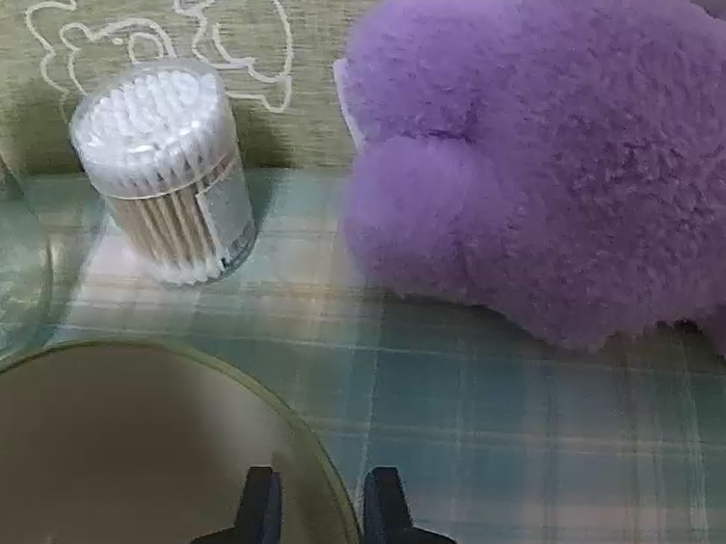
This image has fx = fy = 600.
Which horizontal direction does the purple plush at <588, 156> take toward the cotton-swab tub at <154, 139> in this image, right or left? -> Left.
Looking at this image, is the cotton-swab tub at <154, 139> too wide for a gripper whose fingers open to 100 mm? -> No.
